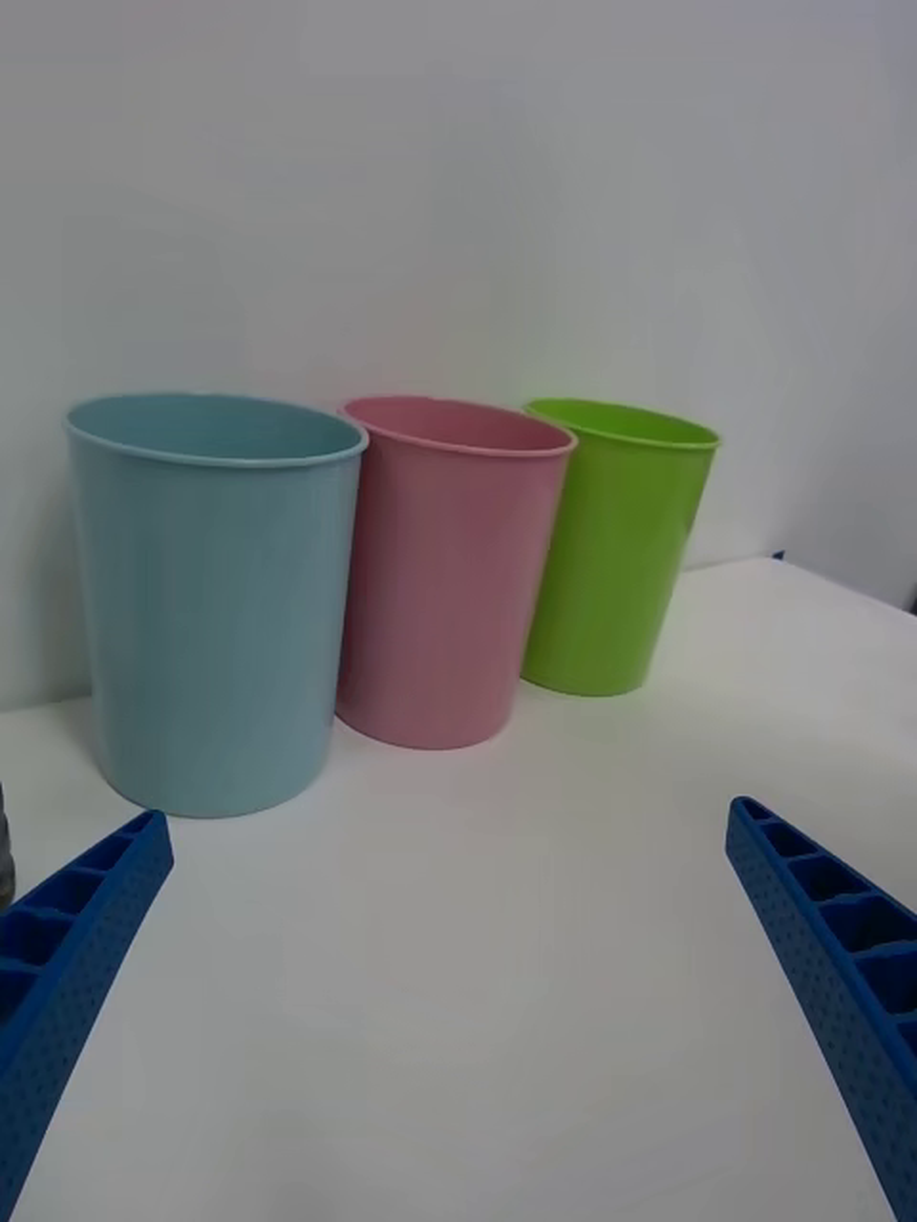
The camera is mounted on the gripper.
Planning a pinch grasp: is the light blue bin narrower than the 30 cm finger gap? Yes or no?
Yes.
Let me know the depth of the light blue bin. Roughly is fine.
I'd say 39 cm.
